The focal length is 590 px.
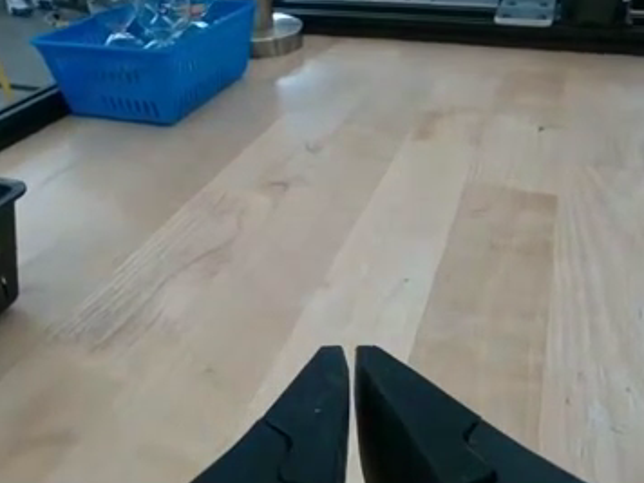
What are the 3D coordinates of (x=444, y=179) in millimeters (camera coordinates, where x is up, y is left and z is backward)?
(35, -69, -339)

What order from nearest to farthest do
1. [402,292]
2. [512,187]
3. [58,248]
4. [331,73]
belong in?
[402,292] < [58,248] < [512,187] < [331,73]

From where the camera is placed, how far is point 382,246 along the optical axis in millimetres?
281

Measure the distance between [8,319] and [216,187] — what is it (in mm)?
136

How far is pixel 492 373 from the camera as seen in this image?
0.690ft

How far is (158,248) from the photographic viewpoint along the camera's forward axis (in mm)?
281

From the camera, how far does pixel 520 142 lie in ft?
1.246

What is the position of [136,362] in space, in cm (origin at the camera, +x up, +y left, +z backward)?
(-4.6, 7.0, -21.6)

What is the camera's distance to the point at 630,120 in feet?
1.325

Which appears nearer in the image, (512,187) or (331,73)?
(512,187)

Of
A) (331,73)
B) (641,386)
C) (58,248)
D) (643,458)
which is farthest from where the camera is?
(331,73)

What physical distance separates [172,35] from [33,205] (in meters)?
0.161

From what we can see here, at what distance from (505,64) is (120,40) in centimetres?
31.5

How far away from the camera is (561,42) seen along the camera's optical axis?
21.14 inches

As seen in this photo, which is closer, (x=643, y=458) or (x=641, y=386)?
(x=643, y=458)

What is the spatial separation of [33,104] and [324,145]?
210mm

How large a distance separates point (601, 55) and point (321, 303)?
41.7cm

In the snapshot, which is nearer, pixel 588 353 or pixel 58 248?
pixel 588 353

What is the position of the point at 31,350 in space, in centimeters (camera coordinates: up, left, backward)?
(-4.3, 11.4, -22.1)

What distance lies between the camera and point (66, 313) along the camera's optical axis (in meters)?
0.240

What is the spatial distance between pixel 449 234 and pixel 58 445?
0.195m

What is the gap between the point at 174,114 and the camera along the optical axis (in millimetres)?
408

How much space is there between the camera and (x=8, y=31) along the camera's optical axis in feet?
12.262
